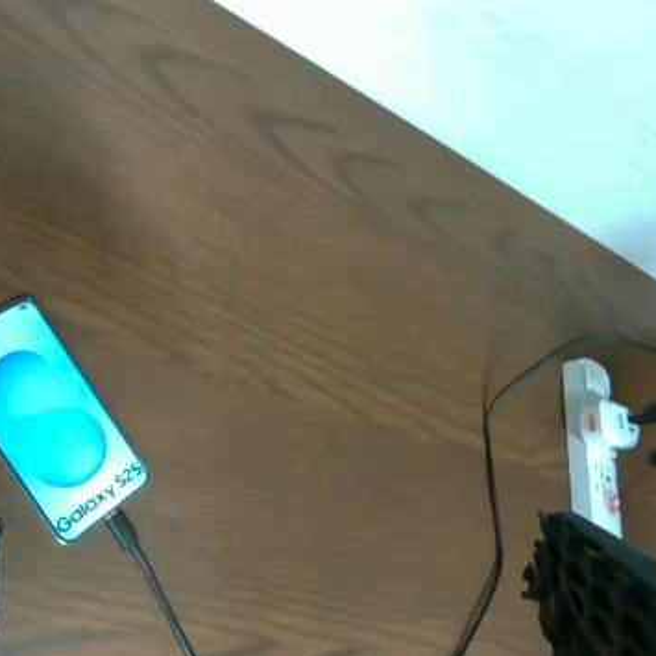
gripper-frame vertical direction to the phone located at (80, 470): down
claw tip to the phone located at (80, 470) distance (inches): 12
